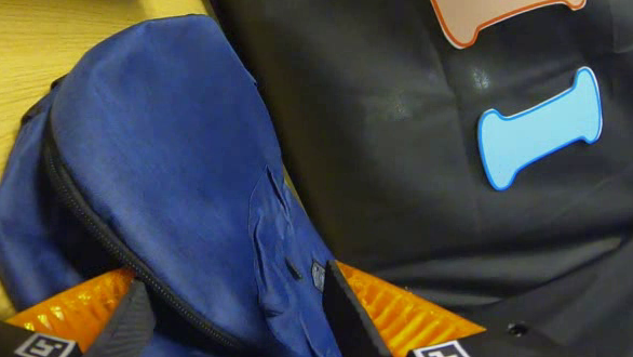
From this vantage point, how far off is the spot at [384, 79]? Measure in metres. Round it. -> It's roughly 0.48 metres from the lens.
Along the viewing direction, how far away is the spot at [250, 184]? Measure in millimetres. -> I'd say 258 millimetres.
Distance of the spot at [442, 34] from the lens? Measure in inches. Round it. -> About 17 inches.
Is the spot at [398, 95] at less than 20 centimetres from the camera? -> No
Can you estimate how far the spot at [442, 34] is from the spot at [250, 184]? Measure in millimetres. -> ~378 millimetres
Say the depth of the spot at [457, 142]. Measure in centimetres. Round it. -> 52 centimetres from the camera.
